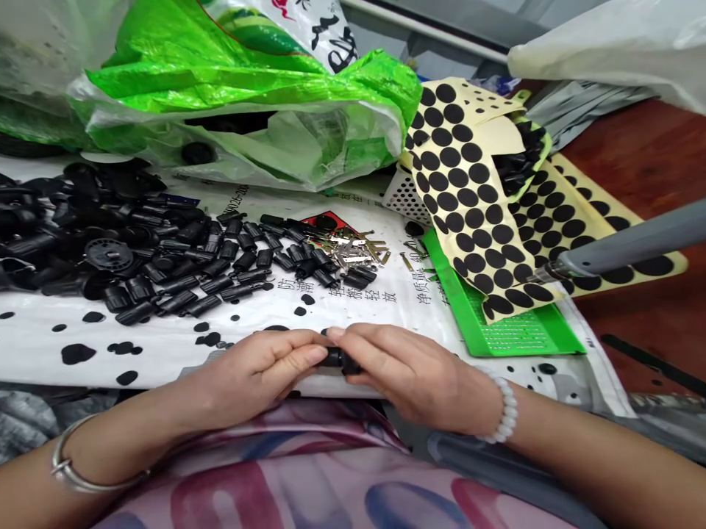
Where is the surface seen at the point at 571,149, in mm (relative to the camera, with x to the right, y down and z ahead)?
(366, -259, 415)

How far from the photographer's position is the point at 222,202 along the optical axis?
0.325 meters

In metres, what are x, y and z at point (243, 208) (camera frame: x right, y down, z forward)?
(-0.166, -0.112, 0.330)

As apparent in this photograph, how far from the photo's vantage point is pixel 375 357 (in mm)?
152

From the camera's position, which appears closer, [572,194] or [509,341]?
[509,341]

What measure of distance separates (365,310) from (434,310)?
0.324ft

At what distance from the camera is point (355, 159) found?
27.0 centimetres

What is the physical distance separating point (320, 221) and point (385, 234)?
0.113m

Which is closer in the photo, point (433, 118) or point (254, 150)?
point (254, 150)

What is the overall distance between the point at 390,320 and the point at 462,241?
0.189m

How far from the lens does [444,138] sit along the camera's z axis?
349 mm

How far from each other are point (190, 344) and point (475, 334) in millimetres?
307

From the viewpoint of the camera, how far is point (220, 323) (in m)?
0.221

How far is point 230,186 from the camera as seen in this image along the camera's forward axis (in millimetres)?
346

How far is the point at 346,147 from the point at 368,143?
0.028 metres

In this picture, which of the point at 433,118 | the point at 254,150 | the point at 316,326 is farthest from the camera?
the point at 433,118

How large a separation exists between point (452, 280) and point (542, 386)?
194 millimetres

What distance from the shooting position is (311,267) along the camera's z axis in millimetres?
277

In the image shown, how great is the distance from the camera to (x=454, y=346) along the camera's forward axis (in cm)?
29.3

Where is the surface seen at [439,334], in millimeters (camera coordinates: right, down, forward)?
(105, 115, 295)

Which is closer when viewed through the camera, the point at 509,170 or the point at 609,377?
the point at 609,377

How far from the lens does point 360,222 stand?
0.390 meters

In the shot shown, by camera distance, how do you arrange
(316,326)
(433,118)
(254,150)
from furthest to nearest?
(433,118), (254,150), (316,326)
